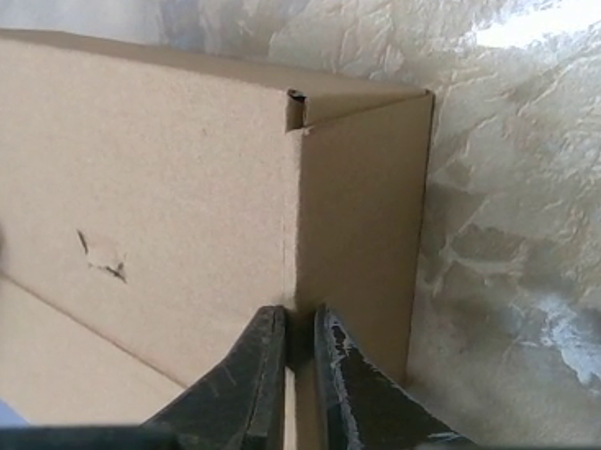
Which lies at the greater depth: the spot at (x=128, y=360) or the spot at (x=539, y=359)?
the spot at (x=128, y=360)

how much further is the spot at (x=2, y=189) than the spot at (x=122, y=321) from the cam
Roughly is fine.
roughly 36 millimetres

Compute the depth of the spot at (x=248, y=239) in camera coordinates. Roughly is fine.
roughly 143 millimetres

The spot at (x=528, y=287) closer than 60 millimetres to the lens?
no

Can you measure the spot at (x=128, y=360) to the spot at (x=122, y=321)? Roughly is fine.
roughly 12 millimetres

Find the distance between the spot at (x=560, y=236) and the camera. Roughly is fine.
roughly 140 millimetres

